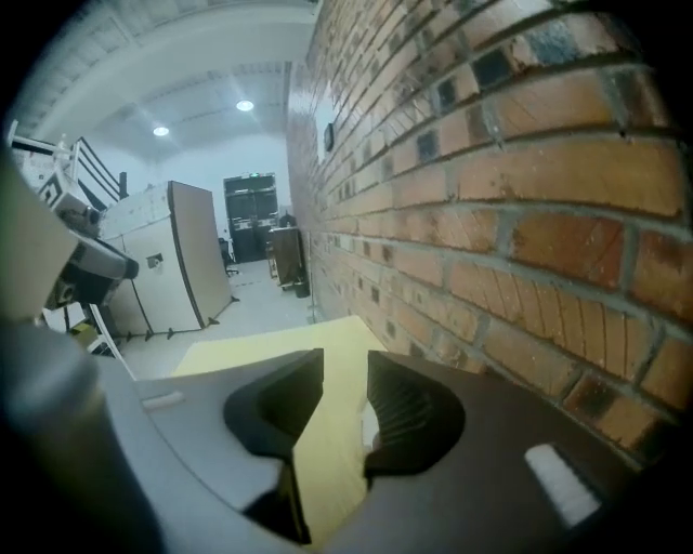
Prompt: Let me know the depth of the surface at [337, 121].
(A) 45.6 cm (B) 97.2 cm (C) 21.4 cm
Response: A

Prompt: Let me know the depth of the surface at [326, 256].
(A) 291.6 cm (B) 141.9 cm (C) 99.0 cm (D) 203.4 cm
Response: C

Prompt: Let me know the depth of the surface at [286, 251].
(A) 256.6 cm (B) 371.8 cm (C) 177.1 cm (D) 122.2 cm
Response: A

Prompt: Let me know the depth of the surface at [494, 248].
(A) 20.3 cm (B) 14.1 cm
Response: B

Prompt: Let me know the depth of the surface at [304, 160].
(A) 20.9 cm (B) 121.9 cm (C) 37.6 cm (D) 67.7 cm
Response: B

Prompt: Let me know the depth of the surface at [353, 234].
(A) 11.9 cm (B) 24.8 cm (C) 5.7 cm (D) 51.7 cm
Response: D

